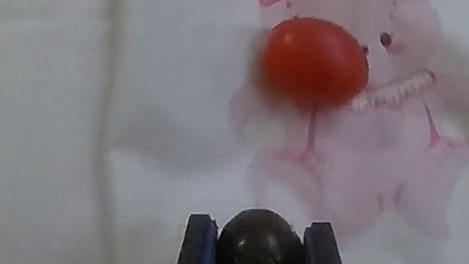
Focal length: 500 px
With +z pointing forward from the camera, does the cherry tomato seen at [309, 74] have the lesser z coordinate compared with the dark grape seen at [260, 260]?
Answer:
no
By the rule that equal-sized things look smaller with distance, which of two equal-sized objects at these positions would seem smallest, the cherry tomato seen at [309, 74] or the dark grape seen at [260, 260]?
Answer:
the cherry tomato
